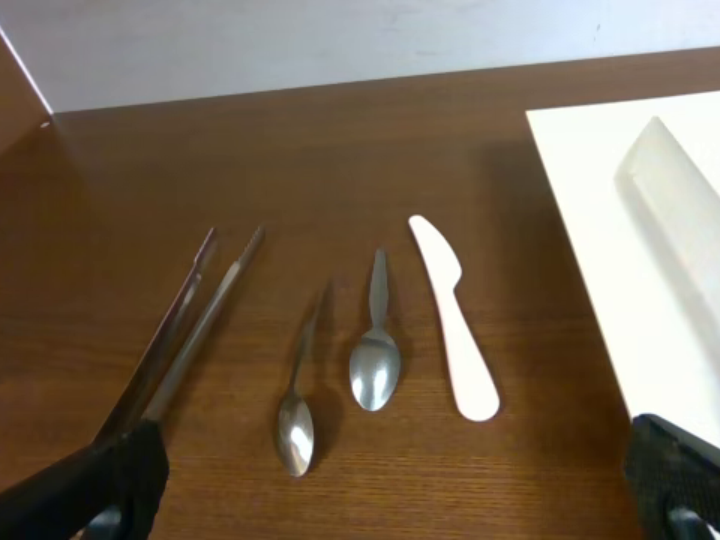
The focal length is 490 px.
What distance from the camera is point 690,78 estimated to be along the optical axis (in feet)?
1.526

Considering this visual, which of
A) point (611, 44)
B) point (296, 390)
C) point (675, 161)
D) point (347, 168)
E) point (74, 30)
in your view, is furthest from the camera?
point (74, 30)

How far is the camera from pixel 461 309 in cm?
30.3

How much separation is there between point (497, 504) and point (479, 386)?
0.203 ft

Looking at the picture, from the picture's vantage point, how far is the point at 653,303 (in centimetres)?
27.7

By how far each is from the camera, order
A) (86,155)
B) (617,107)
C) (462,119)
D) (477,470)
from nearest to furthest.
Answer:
(477,470)
(617,107)
(462,119)
(86,155)

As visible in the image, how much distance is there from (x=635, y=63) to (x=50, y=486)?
61.6cm

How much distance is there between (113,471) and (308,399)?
0.198 m

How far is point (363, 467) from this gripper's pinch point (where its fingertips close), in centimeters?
15.9

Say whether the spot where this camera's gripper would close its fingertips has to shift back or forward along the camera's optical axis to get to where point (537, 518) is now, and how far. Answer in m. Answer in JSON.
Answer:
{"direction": "forward", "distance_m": 0.113}

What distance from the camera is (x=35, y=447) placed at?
287 millimetres

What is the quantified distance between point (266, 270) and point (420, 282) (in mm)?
116

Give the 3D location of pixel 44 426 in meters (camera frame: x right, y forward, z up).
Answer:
(-0.183, 0.297, -0.091)

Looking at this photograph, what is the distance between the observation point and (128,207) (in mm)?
465

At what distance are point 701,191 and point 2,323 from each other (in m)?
0.485

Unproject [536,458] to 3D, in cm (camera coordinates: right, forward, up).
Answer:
(8.5, 22.7, -9.0)

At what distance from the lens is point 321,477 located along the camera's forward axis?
9.48 inches

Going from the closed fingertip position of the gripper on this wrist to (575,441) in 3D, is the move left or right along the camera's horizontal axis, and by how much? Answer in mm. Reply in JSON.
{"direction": "right", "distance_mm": 98}

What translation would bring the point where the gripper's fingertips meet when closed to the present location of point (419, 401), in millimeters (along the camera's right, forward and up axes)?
(26, 166, -37)

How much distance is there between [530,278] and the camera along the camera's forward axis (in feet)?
1.020

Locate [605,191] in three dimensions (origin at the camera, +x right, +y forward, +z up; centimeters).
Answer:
(18.9, 36.0, 6.1)

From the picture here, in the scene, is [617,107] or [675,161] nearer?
[675,161]

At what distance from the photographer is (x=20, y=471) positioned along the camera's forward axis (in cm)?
27.8

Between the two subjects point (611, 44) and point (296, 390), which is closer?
point (296, 390)

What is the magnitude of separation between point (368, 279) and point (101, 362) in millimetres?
181

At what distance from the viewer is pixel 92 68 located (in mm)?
635

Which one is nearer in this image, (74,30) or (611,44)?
(611,44)
